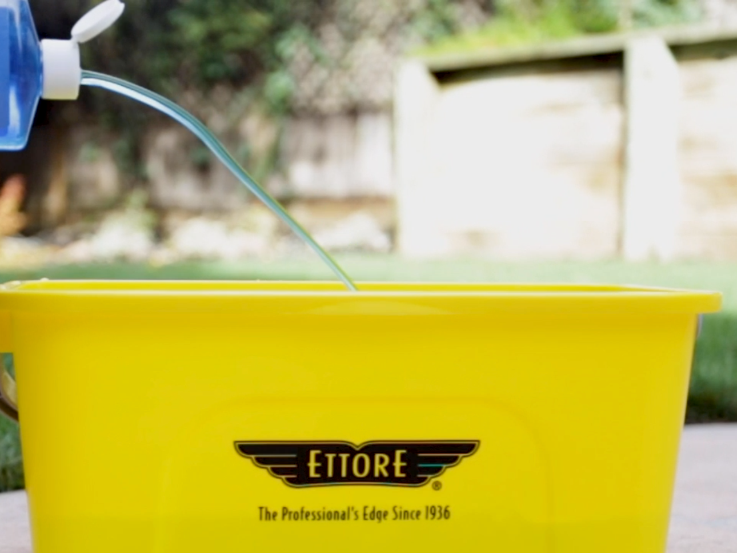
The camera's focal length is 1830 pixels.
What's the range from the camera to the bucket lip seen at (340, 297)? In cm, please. 113.8 cm
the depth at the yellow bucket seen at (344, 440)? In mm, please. 1181 mm
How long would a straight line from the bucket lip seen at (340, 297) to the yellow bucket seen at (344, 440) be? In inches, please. 3.9 in
